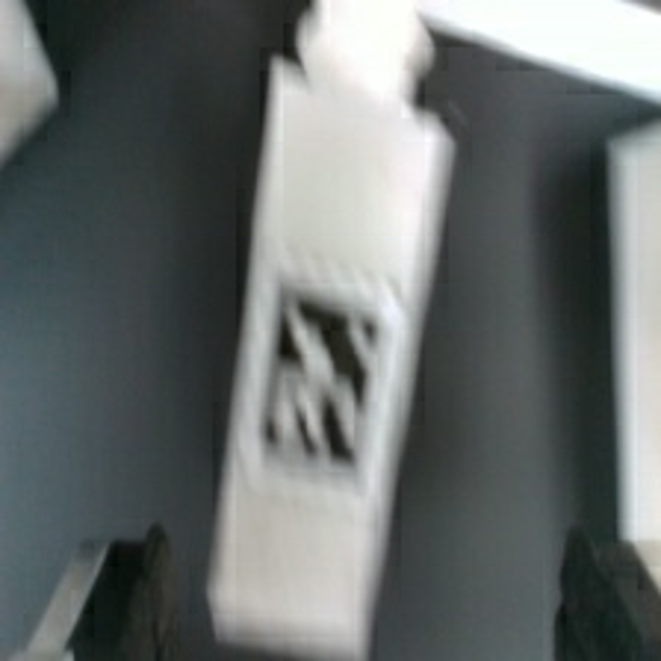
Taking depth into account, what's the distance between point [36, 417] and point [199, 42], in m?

Looks like 0.064 m.

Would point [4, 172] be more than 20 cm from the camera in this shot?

No.

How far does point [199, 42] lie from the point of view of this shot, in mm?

Around 105 mm.

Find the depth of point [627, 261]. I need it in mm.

The camera is 118 mm from point [627, 261].

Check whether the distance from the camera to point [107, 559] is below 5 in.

Yes.

